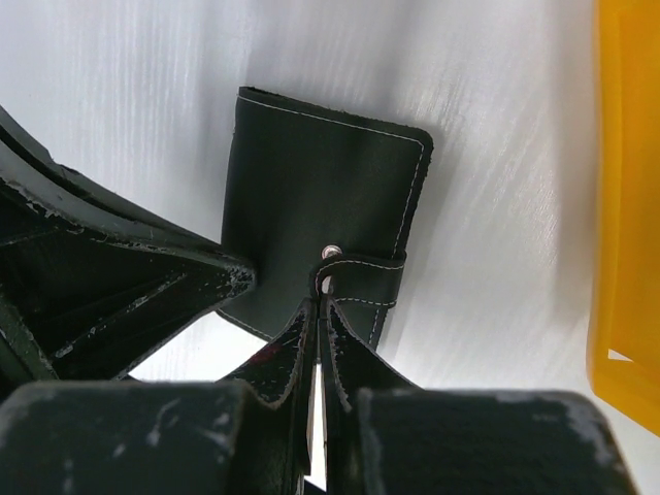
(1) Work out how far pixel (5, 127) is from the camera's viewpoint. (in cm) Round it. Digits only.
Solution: 11
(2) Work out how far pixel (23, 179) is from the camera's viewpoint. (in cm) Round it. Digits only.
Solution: 9
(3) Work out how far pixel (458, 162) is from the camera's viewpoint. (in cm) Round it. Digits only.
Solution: 14
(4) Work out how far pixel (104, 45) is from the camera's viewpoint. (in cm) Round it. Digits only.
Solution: 19
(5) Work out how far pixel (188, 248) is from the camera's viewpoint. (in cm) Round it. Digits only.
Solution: 14
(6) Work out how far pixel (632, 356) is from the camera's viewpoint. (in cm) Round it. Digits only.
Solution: 11
